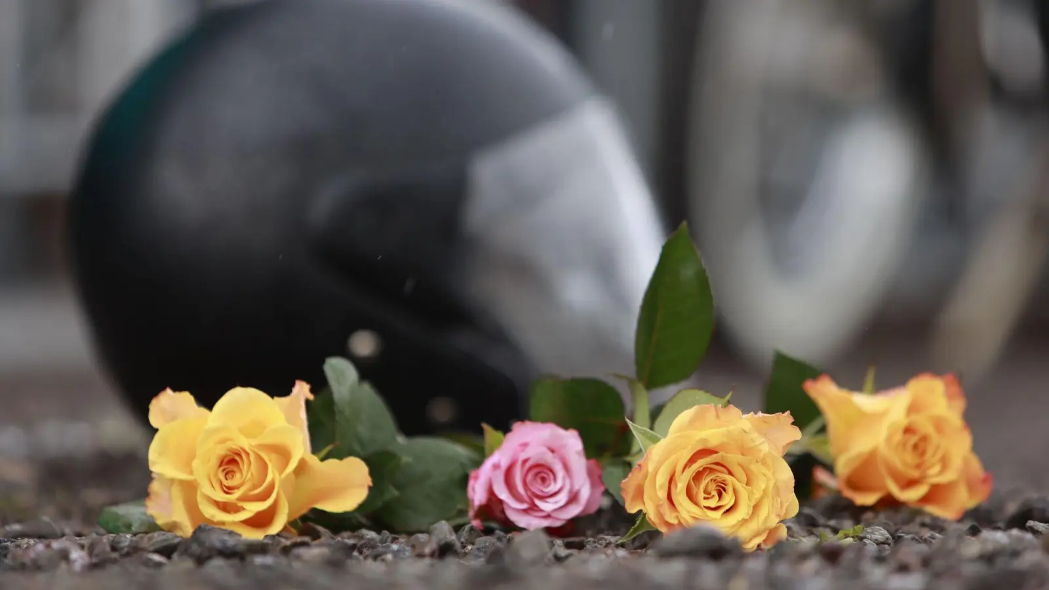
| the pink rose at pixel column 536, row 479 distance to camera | 566 mm. |
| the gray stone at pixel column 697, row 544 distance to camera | 504 mm. |
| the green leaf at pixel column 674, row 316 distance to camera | 577 mm. |
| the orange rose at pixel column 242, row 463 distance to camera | 539 mm. |
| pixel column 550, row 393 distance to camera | 589 mm. |
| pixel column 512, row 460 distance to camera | 563 mm. |
